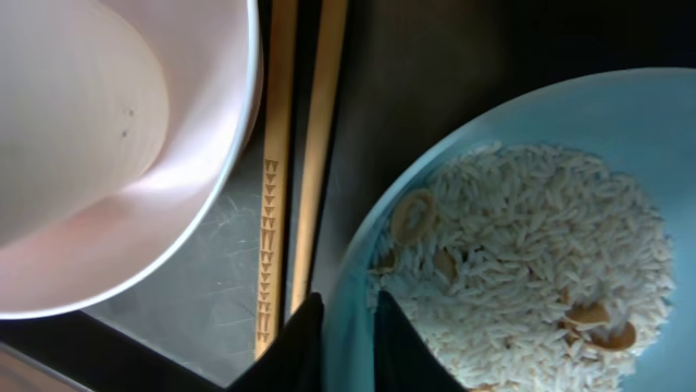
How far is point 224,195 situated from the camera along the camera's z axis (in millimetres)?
119

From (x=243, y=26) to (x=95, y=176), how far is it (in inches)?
2.41

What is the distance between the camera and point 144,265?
7.6cm

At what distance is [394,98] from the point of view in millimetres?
111

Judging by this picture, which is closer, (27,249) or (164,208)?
(27,249)

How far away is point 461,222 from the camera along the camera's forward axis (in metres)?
0.101

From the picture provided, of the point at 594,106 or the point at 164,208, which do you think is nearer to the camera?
the point at 594,106

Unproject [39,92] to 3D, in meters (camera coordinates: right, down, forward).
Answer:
(-0.054, -0.018, 0.062)

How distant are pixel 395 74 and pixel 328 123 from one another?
26 millimetres

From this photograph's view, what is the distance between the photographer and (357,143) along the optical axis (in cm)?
11.4

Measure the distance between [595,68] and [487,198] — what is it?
0.053 meters

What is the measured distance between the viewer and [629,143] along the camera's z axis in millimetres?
95

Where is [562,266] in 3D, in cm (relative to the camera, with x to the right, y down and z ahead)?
(6.5, 2.1, 10.4)

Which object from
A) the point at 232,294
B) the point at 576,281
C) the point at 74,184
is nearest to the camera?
the point at 74,184

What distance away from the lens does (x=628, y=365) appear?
107mm

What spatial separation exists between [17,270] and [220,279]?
55 millimetres

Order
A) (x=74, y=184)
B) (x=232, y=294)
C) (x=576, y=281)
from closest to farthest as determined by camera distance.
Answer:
(x=74, y=184) → (x=576, y=281) → (x=232, y=294)

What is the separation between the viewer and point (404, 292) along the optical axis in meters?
0.104

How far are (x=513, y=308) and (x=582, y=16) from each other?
0.291ft

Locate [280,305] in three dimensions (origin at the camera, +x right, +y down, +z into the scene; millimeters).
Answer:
(-23, 39, 124)

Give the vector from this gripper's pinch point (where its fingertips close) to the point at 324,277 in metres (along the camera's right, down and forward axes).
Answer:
(-0.007, -0.006, 0.028)

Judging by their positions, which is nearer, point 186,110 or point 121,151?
point 121,151

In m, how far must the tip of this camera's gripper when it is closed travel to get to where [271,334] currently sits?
0.040

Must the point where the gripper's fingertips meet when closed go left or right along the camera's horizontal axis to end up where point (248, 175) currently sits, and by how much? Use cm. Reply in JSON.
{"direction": "left", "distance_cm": 3.2}

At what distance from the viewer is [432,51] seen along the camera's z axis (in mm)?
108

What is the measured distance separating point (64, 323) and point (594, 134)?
0.187 meters

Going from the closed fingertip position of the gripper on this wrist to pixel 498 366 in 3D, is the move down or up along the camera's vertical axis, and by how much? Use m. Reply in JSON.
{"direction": "down", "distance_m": 0.018}
